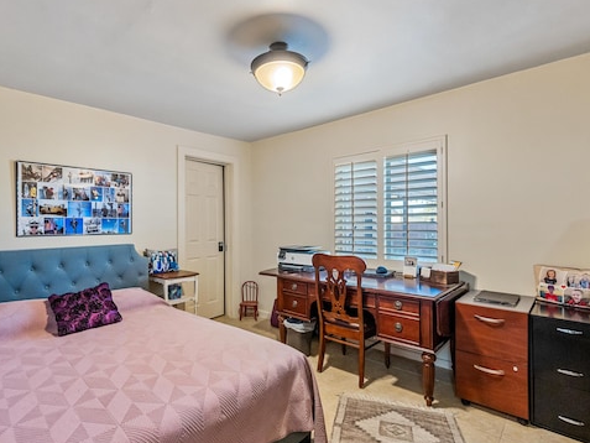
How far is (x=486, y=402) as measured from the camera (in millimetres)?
2314

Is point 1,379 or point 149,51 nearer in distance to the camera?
point 1,379

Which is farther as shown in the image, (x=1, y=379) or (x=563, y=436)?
(x=563, y=436)

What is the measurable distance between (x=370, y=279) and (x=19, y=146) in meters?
3.14

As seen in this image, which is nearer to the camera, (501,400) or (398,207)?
(501,400)

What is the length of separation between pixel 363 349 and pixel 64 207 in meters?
2.81

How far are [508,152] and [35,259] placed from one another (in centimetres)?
384

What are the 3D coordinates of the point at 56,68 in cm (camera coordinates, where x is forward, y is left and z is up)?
(226, 169, 108)

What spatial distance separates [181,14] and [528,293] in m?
2.99

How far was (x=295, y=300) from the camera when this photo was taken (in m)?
3.12

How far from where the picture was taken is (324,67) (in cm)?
240

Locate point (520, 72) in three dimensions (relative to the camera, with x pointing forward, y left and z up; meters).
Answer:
(2.62, -1.66, 1.10)

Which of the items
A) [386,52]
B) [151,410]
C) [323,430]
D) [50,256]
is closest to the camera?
[151,410]

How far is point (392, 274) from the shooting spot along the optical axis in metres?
3.15

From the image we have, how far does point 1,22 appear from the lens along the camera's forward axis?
174cm

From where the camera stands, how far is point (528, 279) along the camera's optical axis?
2610mm

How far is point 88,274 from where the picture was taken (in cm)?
283

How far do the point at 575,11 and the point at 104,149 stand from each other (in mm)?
3556

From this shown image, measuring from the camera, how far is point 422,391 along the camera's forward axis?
2602 mm

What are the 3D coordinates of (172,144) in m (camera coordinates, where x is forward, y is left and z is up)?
(3.67, 1.39, 0.87)

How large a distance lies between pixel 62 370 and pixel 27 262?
4.62 ft

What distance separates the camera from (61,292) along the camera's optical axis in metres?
2.66

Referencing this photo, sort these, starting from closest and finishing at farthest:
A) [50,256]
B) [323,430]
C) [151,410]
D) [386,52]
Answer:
[151,410] → [323,430] → [386,52] → [50,256]
